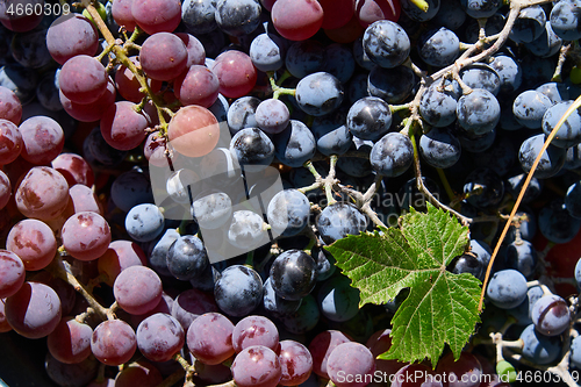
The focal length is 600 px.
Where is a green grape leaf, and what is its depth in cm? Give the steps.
Pixel: (423, 278)
Edges: (385, 229), (458, 357)
Apparent span = √((458 − 385)² + (357 − 229)²) = 147 px
True span ≈ 4.8 cm
Distance = focal length × true span ÷ apparent span = 600 × 4.8 ÷ 147 = 19.6 cm
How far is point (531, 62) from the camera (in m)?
0.21
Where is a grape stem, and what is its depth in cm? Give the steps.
Pixel: (425, 188)
Edges: (409, 131), (463, 224)
Apparent span = √((463 − 409)² + (224 − 131)²) = 108 px
True span ≈ 3.6 cm
Distance = focal length × true span ÷ apparent span = 600 × 3.6 ÷ 108 = 20.0 cm
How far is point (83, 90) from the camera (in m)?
0.19
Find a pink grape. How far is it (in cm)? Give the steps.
Pixel: (33, 310)
Edges: (13, 328), (54, 291)
Apparent span = √((54 − 13)² + (328 − 291)²) = 55 px
True span ≈ 1.8 cm
Distance = focal length × true span ÷ apparent span = 600 × 1.8 ÷ 55 = 19.6 cm
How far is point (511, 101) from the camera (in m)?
0.21
